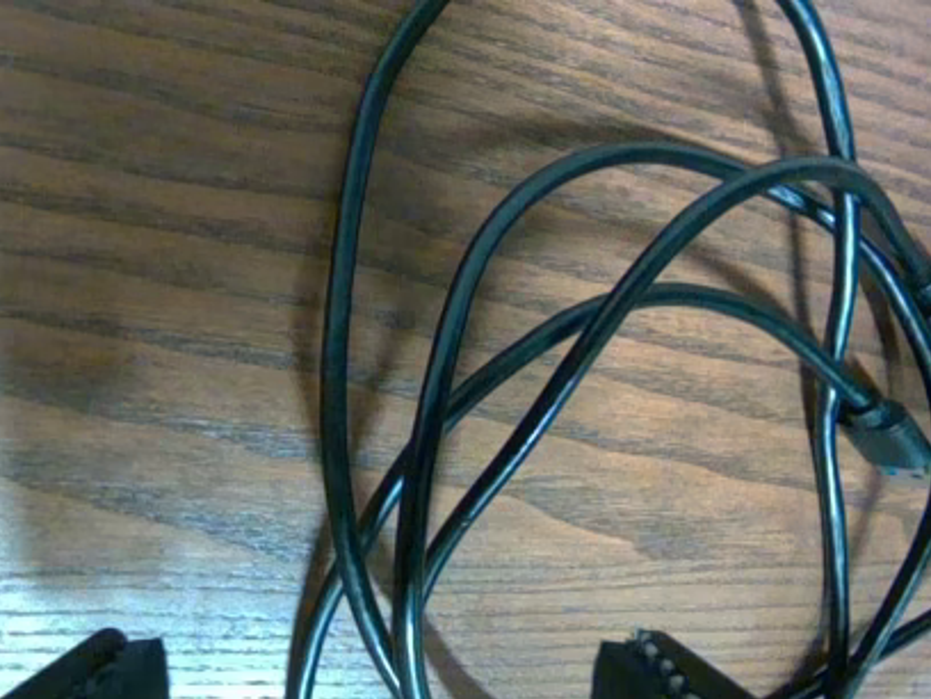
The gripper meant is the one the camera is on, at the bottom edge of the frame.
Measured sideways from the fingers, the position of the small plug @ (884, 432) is 118 mm right.
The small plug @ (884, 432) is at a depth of 172 mm.
